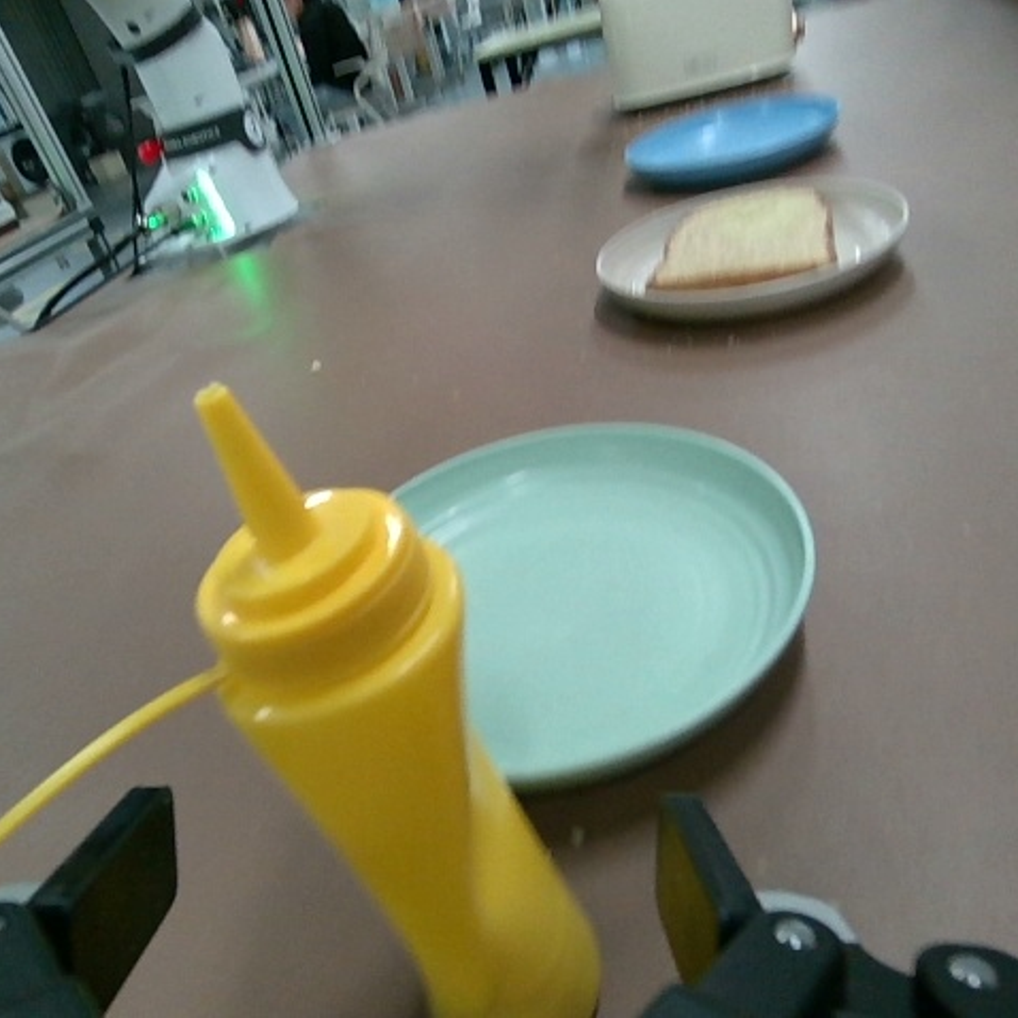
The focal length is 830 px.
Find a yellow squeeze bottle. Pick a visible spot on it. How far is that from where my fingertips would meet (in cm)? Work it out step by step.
Where the fingertips would meet: at (424, 810), depth ≈ 16.4 cm
Yellow squeeze bottle: at (329, 603), depth ≈ 11.8 cm
Forward = object depth - fingertip depth = 11.8 - 16.4 = -4.6 cm
Right of the fingertips ≈ -1.1 cm
Down from the fingertips ≈ -4.6 cm
Straight-line distance = sqrt(forward^2 + right^2 + down^2) = sqrt((-4.6)^2 + (-1.1)^2 + (-4.6)^2) = 6.6 cm
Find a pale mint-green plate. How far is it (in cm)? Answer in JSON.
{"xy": [635, 559], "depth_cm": 33.8}
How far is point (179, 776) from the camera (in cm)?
31.2
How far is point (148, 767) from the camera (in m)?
0.321
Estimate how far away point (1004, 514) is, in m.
0.310
